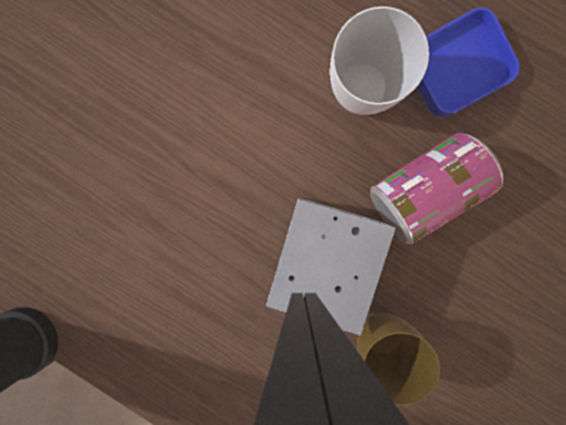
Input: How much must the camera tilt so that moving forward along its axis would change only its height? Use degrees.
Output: 5
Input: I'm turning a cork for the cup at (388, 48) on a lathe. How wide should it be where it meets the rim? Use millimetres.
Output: 81
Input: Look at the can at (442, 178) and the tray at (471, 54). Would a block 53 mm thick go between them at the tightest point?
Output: No
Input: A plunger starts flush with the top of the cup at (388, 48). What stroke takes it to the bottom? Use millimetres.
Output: 85
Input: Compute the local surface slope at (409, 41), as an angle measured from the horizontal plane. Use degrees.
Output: 87
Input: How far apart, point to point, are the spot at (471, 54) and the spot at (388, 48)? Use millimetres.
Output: 108
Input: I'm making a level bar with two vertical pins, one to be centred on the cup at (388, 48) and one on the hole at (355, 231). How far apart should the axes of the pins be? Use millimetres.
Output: 159
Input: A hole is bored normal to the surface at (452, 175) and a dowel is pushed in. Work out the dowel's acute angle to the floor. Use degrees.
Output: 76
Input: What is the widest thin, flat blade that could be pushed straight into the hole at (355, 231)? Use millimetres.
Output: 9
